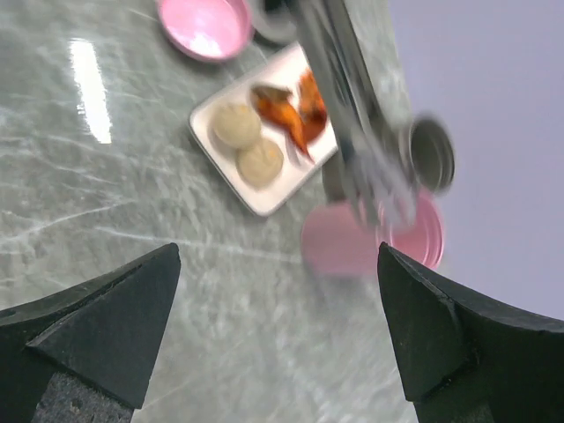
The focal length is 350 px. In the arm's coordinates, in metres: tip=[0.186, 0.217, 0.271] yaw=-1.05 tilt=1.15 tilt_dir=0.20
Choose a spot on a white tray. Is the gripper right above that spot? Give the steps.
White tray: pixel (283, 70)
Spot straight below the gripper: (142, 262)
Gap right in the image ~ 0.166 m
Gap up in the image ~ 0.271 m
Image right, in the arm's axes = (cos(yaw), sin(yaw)) = (cos(-1.05), sin(-1.05)) = (0.498, -0.867)
Image up, in the arm's axes = (-sin(yaw), cos(yaw)) = (0.867, 0.498)
Move = gap right * image right + gap up * image up = 0.166 * (0.498, -0.867) + 0.271 * (0.867, 0.498) = (0.318, -0.009) m
Goal = tip + move = (0.186, 0.217) + (0.318, -0.009) = (0.504, 0.208) m
Distance to move = sqrt(0.318**2 + (-0.009)**2) = 0.318 m
Lined up (within 0.02 m)? 0.318 >= 0.02, so no
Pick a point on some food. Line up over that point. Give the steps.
Food: pixel (259, 163)
Spot straight below the gripper: (142, 262)
Gap right in the image ~ 0.118 m
Gap up in the image ~ 0.120 m
Image right, in the arm's axes = (cos(yaw), sin(yaw)) = (cos(-1.05), sin(-1.05)) = (0.498, -0.867)
Image up, in the arm's axes = (-sin(yaw), cos(yaw)) = (0.867, 0.498)
Move = gap right * image right + gap up * image up = 0.118 * (0.498, -0.867) + 0.120 * (0.867, 0.498) = (0.163, -0.043) m
Goal = tip + move = (0.186, 0.217) + (0.163, -0.043) = (0.349, 0.174) m
Distance to move = sqrt(0.163**2 + (-0.043)**2) = 0.169 m
Lined up to begin with (within 0.02 m)? 0.169 >= 0.02, so no
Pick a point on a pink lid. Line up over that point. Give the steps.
Pink lid: pixel (210, 30)
Spot straight below the gripper: (142, 262)
Gap right in the image ~ 0.058 m
Gap up in the image ~ 0.293 m
Image right, in the arm's axes = (cos(yaw), sin(yaw)) = (cos(-1.05), sin(-1.05)) = (0.498, -0.867)
Image up, in the arm's axes = (-sin(yaw), cos(yaw)) = (0.867, 0.498)
Move = gap right * image right + gap up * image up = 0.058 * (0.498, -0.867) + 0.293 * (0.867, 0.498) = (0.283, 0.096) m
Goal = tip + move = (0.186, 0.217) + (0.283, 0.096) = (0.469, 0.313) m
Distance to move = sqrt(0.283**2 + 0.096**2) = 0.299 m
Lined up to begin with (within 0.02 m)? 0.299 >= 0.02, so no
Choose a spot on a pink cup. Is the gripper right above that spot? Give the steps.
Pink cup: pixel (339, 247)
Spot straight below the gripper: (142, 262)
Gap right in the image ~ 0.215 m
Gap up in the image ~ 0.022 m
Image right, in the arm's axes = (cos(yaw), sin(yaw)) = (cos(-1.05), sin(-1.05)) = (0.498, -0.867)
Image up, in the arm's axes = (-sin(yaw), cos(yaw)) = (0.867, 0.498)
Move = gap right * image right + gap up * image up = 0.215 * (0.498, -0.867) + 0.022 * (0.867, 0.498) = (0.126, -0.175) m
Goal = tip + move = (0.186, 0.217) + (0.126, -0.175) = (0.312, 0.042) m
Distance to move = sqrt(0.126**2 + (-0.175)**2) = 0.216 m
Lined up (within 0.02 m)? 0.216 >= 0.02, so no
